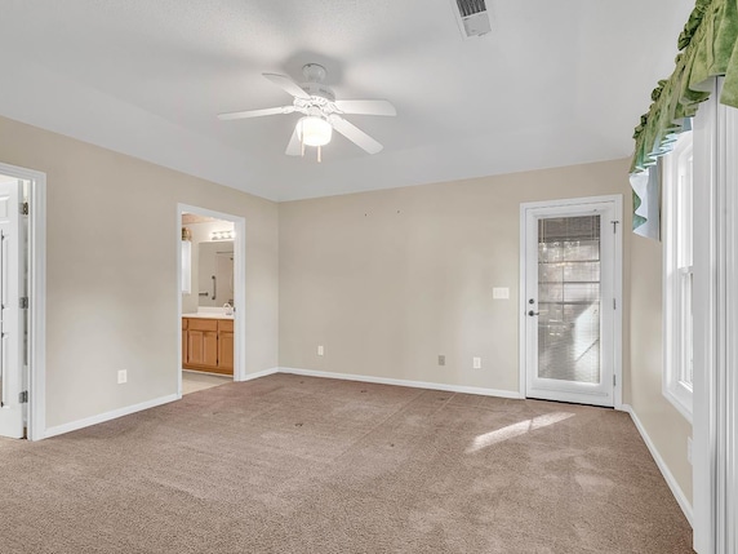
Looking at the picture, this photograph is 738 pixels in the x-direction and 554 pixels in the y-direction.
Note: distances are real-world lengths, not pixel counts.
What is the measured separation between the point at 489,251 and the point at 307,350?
114 inches

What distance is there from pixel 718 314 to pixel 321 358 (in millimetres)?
4572

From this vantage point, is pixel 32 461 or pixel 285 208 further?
pixel 285 208

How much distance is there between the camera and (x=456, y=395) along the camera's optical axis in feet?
14.4

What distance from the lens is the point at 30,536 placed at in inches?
79.0

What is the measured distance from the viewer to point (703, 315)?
153 centimetres

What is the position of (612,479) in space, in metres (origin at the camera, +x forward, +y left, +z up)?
(2.44, -1.59, -1.32)

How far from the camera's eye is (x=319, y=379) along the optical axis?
5.28m

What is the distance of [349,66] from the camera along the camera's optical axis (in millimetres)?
2705

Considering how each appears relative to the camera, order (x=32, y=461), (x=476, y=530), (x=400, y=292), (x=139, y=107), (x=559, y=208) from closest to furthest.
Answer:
1. (x=476, y=530)
2. (x=32, y=461)
3. (x=139, y=107)
4. (x=559, y=208)
5. (x=400, y=292)

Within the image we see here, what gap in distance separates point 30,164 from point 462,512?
405 cm

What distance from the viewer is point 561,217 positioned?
4.14 meters

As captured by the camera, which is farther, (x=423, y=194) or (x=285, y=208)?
(x=285, y=208)

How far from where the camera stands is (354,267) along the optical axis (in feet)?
17.2

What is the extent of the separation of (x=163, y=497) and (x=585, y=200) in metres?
4.40

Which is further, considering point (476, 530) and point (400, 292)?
point (400, 292)

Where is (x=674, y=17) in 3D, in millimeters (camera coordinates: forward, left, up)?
(1838, -1514, 1285)

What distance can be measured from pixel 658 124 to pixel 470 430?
104 inches

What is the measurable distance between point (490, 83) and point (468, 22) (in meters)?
0.77

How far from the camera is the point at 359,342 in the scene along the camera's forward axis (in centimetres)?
517

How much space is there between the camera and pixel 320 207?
547 centimetres

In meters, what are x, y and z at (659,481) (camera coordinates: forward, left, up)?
(2.40, -1.88, -1.32)

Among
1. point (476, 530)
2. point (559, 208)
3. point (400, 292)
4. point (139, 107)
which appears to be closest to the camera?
point (476, 530)
